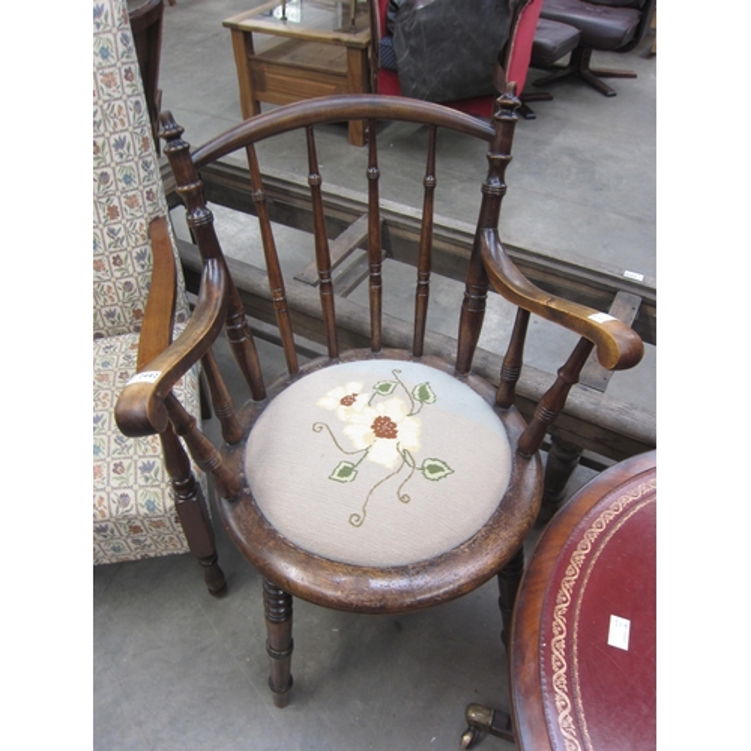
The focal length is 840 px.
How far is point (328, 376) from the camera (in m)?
1.281
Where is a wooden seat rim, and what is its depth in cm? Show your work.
Position in the image: (394, 579)
Edge pixels: (232, 536), (535, 515)
Span in the image = √((535 - 232)² + (536 - 515)²) = 304 px
Physical span ≈ 38.2 cm
Depth = focal length × physical span / span in the image = 840 × 38.2 / 304 = 105.6 cm
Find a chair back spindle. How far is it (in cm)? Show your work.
Position in the image: (211, 251)
Edge pixels: (162, 113), (262, 398)
Span in the image = √((262 - 162)² + (398 - 113)²) = 302 px
Physical span ≈ 40.5 cm
Depth = focal length × physical span / span in the image = 840 × 40.5 / 302 = 112.6 cm
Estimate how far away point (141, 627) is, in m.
1.466
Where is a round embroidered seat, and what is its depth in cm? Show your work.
Position in the image: (380, 482)
Edge pixels: (221, 503), (539, 476)
Span in the image = √((539 - 221)² + (503 - 476)²) = 319 px
Physical span ≈ 42.8 cm
Depth = focal length × physical span / span in the image = 840 × 42.8 / 319 = 112.7 cm
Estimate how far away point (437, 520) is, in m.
1.078
